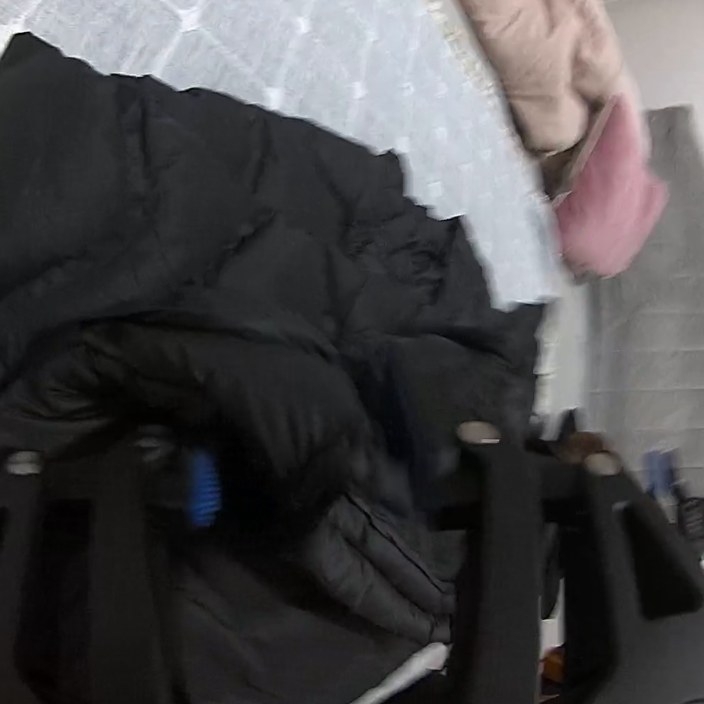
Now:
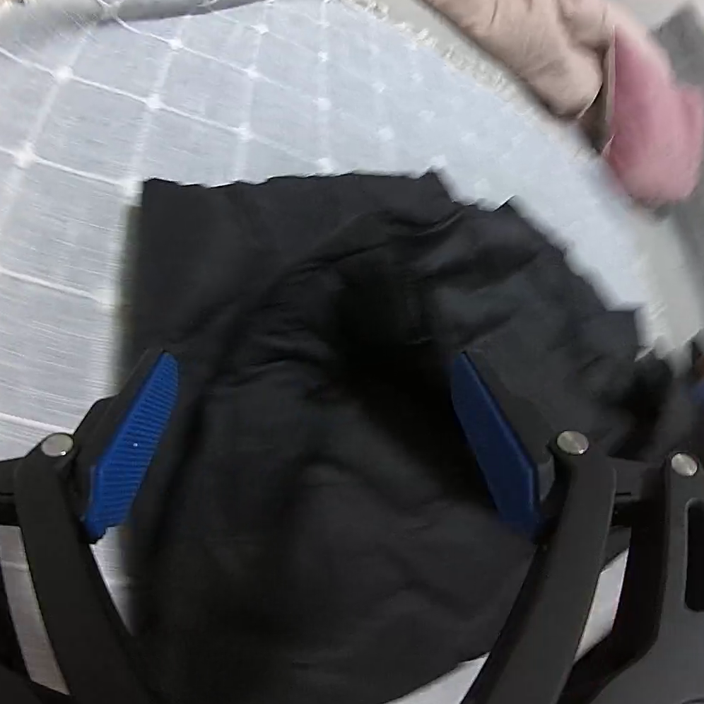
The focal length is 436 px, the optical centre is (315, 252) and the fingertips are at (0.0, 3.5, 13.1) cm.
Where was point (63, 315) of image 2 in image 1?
out of view
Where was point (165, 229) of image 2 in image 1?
[12, 113]
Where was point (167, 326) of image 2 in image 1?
out of view
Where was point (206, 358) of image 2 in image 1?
[2, 348]
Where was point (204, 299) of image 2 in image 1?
[28, 248]
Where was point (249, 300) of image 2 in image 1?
[94, 269]
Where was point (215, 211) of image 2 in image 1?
[90, 109]
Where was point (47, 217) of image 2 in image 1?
out of view
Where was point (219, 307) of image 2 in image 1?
[45, 267]
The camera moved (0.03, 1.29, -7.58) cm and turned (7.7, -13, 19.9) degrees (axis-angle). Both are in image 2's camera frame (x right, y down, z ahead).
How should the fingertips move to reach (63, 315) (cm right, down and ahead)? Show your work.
Same point in image 1: out of view, so can't triangulate
Depth by eye ≈ 17.5 cm
Right of the camera ≈ -11.6 cm
Down from the camera ≈ 2.9 cm
Offset = (right, down, depth) - fingertips = (-11.6, 2.9, 17.5) - (0.0, 3.5, 13.1) = (-11.6, -0.6, 4.4) cm
Is that point where the fingertips would close? no
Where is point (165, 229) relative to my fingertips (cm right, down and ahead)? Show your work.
Same point in image 1: (12, 113)
Lens distortion: too large to triangulate
Depth by eye ≈ 20.9 cm
Right of the camera ≈ -7.5 cm
Down from the camera ≈ -1.2 cm
Offset = (right, down, depth) - fingertips = (-7.5, -1.2, 20.9) - (0.0, 3.5, 13.1) = (-7.5, -4.7, 7.8) cm
Is that point where the fingertips would close? no
